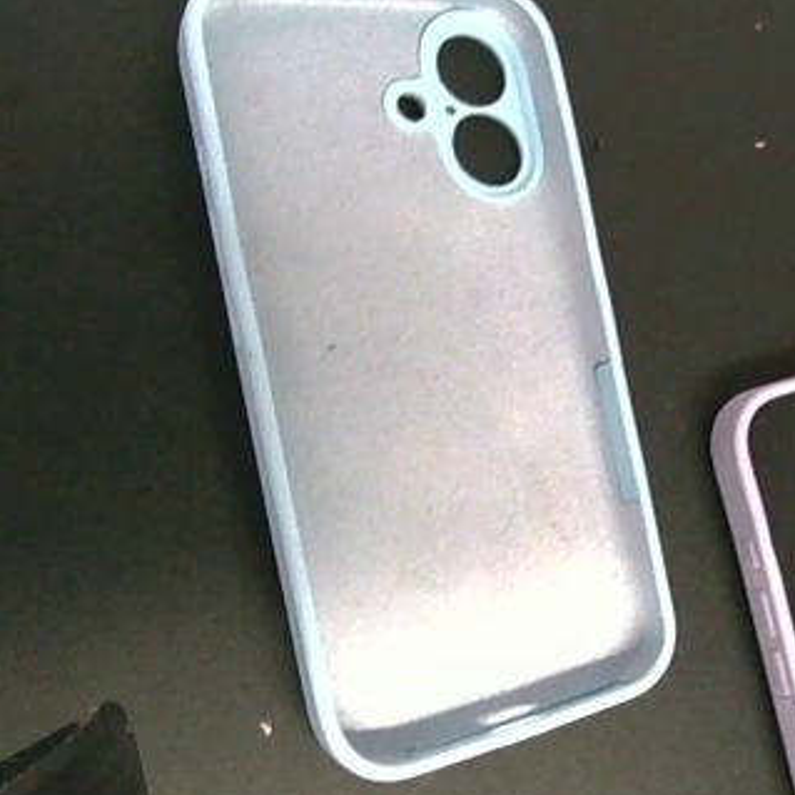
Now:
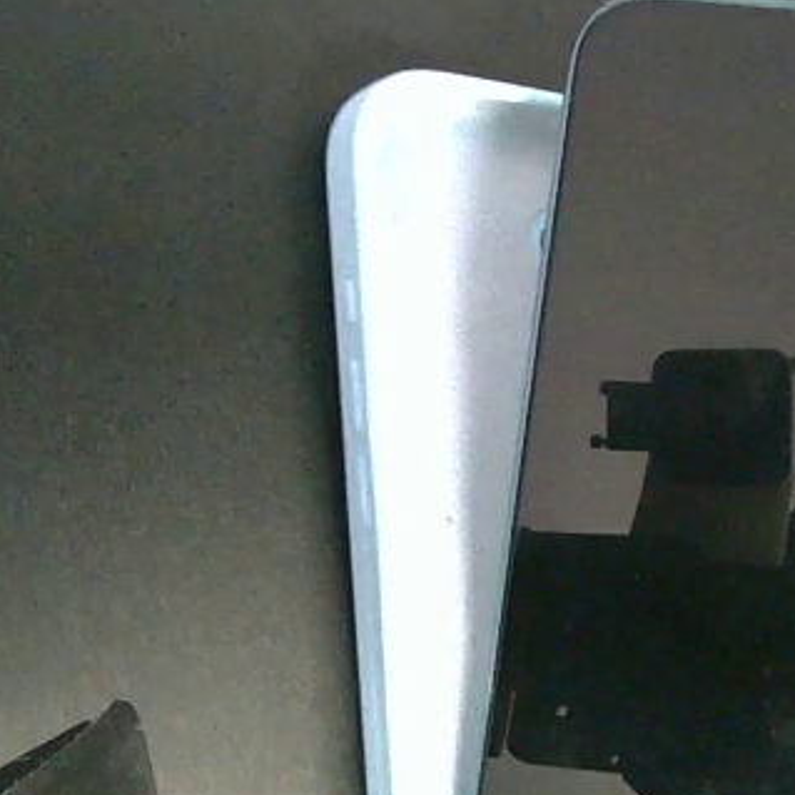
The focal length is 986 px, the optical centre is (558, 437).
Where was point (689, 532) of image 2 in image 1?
moved
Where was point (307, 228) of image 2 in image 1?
[174, 109]
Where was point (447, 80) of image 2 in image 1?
out of view
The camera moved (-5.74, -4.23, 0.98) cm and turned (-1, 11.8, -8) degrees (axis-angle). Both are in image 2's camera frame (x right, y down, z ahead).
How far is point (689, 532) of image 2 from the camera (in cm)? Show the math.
Match in image 1: it moved, so can't triangulate
Depth by eye ≈ 15.0 cm
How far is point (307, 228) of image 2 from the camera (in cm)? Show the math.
Match in image 1: (174, 109)
Lens distortion: small
With the camera's turn undone = (174, 109) rotated by (1, -11.8, 8) degrees = (-28, -18)
Parallax in x = -28 - 307 = -335 px
Pixels from centre = -28 - 558 = -586 px
Depth = (focal length · move right - pixels from centre · move ahead) / parallax = (986 · (-5.74) - (-586) · 0.98) / (-335) = (-5659.64 - (-574.28)) / (-335) = -5085.36 / (-335) = 15.2 cm
